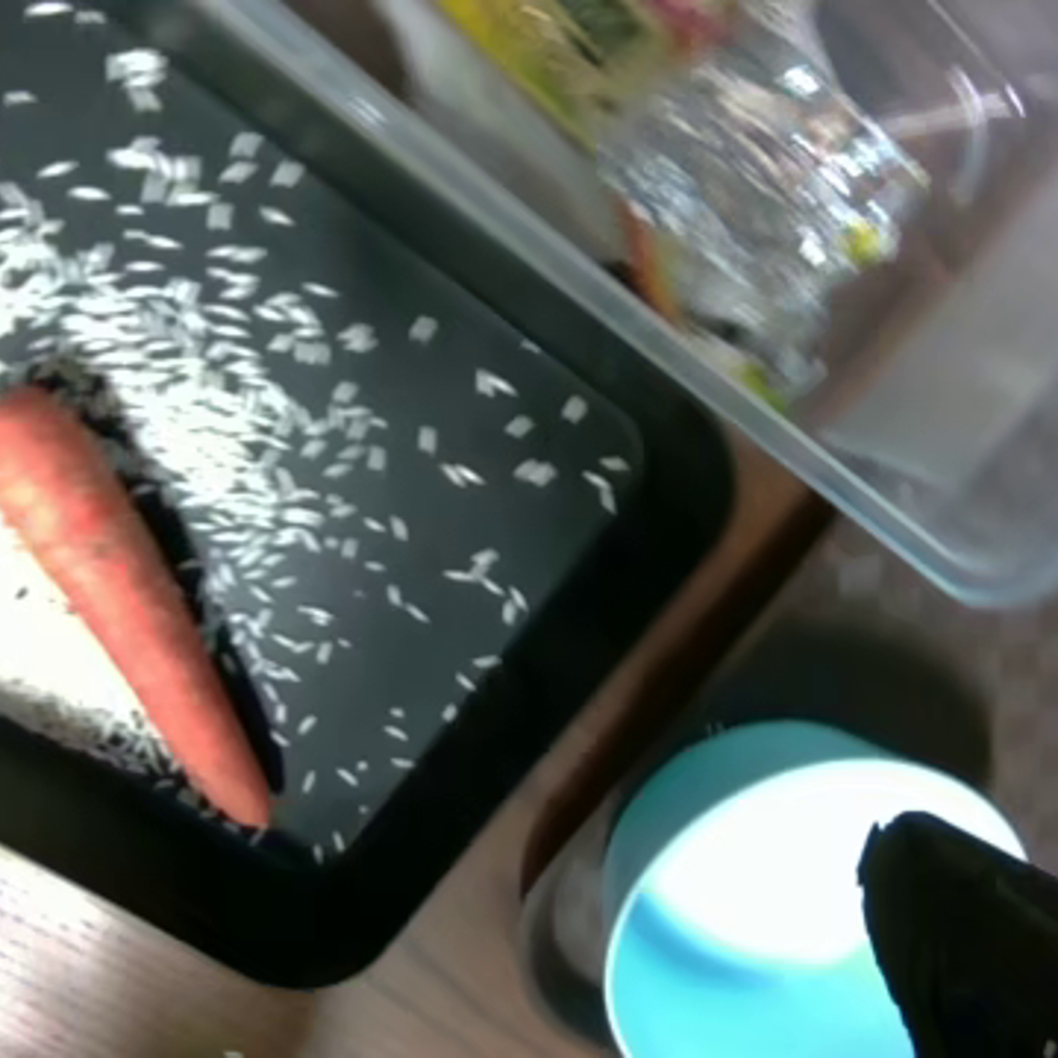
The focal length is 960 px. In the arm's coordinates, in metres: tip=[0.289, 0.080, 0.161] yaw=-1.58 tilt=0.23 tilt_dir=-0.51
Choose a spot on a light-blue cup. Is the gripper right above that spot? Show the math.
Light-blue cup: at (745, 980)
Spot straight below the gripper: (341, 500)
Gap right in the picture ≈ 0.126 m
Gap up in the picture ≈ -0.156 m
Picture right, in the arm's axes = (cos(yaw), sin(yaw)) = (cos(-1.58), sin(-1.58)) = (-0.009, -1.000)
Picture up, in the arm's axes = (-sin(yaw), cos(yaw)) = (1.000, -0.009)
Move = gap right * picture right + gap up * picture up = 0.126 * (-0.009, -1.000) + (-0.156) * (1.000, -0.009) = (-0.157, -0.125) m
New position = tip + move = (0.289, 0.080) + (-0.157, -0.125) = (0.132, -0.045) m
Length of the move = sqrt((-0.157)^2 + (-0.125)^2) = 0.201 m
Lined up (within 0.02 m)? 0.201 >= 0.02, so no
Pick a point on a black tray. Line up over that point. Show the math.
Black tray: at (295, 921)
Spot straight below the gripper: (341, 500)
Gap right in the picture ≈ -0.016 m
Gap up in the picture ≈ -0.121 m
Picture right, in the arm's axes = (cos(yaw), sin(yaw)) = (cos(-1.58), sin(-1.58)) = (-0.009, -1.000)
Picture up, in the arm's axes = (-sin(yaw), cos(yaw)) = (1.000, -0.009)
Move = gap right * picture right + gap up * picture up = -0.016 * (-0.009, -1.000) + (-0.121) * (1.000, -0.009) = (-0.121, 0.017) m
New position = tip + move = (0.289, 0.080) + (-0.121, 0.017) = (0.168, 0.097) m
Length of the move = sqrt((-0.121)^2 + 0.017^2) = 0.122 m
Lined up already (within 0.02 m)? 0.122 >= 0.02, so no
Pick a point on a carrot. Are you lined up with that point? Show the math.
Carrot: at (51, 486)
Spot straight below the gripper: (341, 500)
Gap right in the picture ≈ -0.069 m
Gap up in the picture ≈ 0.010 m
Picture right, in the arm's axes = (cos(yaw), sin(yaw)) = (cos(-1.58), sin(-1.58)) = (-0.009, -1.000)
Picture up, in the arm's axes = (-sin(yaw), cos(yaw)) = (1.000, -0.009)
Move = gap right * picture right + gap up * picture up = -0.069 * (-0.009, -1.000) + 0.010 * (1.000, -0.009) = (0.011, 0.069) m
New position = tip + move = (0.289, 0.080) + (0.011, 0.069) = (0.300, 0.149) m
Length of the move = sqrt(0.011^2 + 0.069^2) = 0.070 m
Lined up (within 0.02 m)? 0.070 >= 0.02, so no
